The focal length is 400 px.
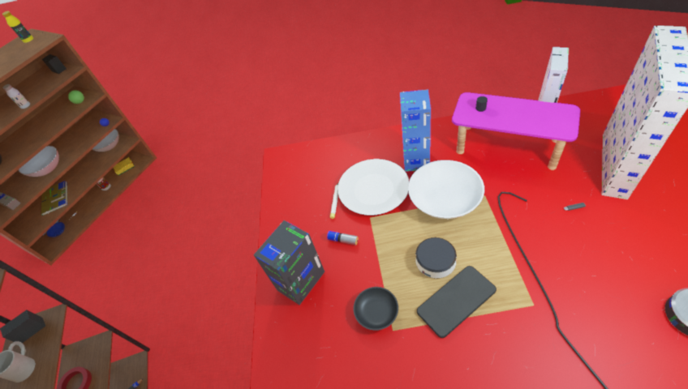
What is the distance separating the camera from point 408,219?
0.950 meters

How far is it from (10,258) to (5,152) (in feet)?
2.086

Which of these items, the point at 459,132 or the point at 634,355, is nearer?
the point at 634,355

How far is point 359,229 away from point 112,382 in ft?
4.580

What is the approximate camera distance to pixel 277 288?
34.10 inches

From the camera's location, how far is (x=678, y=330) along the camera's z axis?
0.710 metres

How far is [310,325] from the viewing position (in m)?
0.827

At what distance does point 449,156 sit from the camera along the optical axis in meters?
1.050

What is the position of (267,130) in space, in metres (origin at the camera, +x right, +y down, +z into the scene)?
(-0.478, -0.402, 2.495)

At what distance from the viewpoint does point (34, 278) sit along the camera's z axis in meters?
2.060

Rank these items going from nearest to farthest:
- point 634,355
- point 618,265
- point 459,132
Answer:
point 634,355 → point 618,265 → point 459,132

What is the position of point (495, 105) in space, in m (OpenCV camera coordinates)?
(0.373, -0.219, 0.986)

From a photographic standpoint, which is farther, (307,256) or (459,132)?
(459,132)

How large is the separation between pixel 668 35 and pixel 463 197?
495mm

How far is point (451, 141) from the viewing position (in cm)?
108.3

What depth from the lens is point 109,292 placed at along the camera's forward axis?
1.932m

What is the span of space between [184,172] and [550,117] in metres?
2.032

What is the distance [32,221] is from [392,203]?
6.716 feet

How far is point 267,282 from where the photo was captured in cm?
90.5

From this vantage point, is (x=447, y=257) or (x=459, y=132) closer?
(x=447, y=257)

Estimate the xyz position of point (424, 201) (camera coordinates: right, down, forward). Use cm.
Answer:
(19.5, 1.7, 96.6)

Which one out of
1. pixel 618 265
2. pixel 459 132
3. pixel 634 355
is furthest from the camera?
pixel 459 132

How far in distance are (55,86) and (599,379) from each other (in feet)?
7.644
